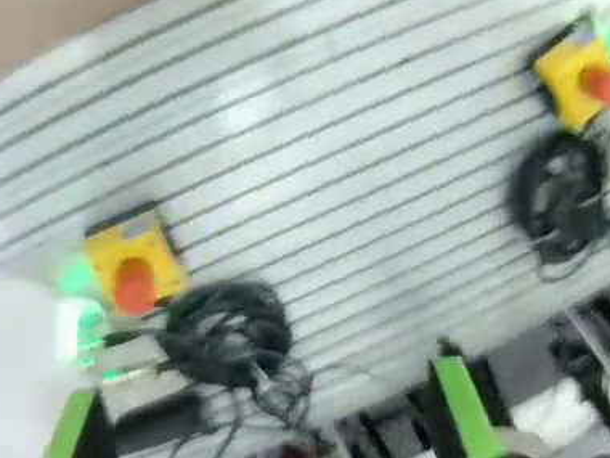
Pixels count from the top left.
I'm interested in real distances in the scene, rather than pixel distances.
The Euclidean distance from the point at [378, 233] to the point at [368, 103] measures 15.5 centimeters.
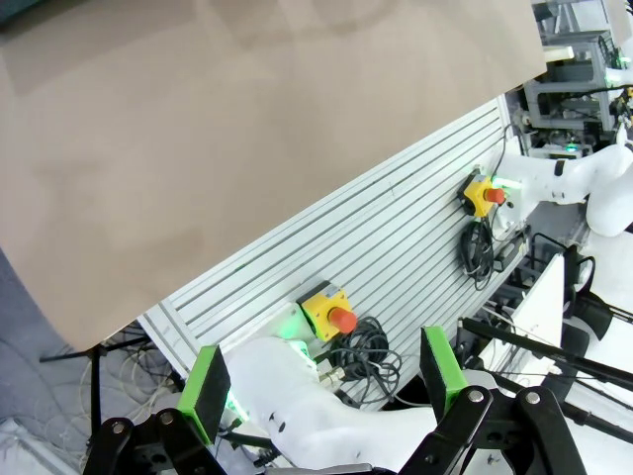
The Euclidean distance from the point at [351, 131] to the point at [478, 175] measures 50.3 centimeters.
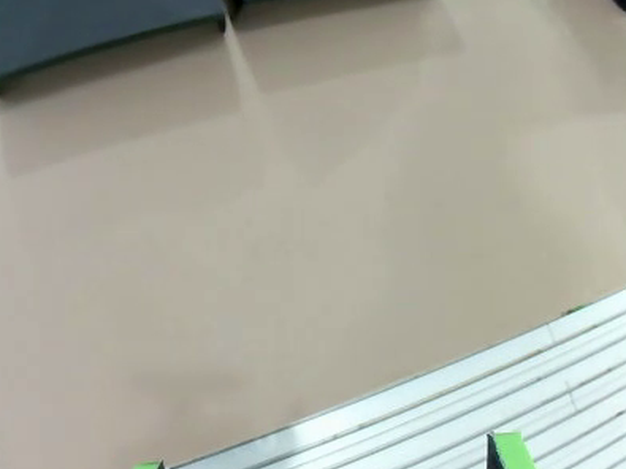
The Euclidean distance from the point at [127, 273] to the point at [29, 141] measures 15.6 centimeters.
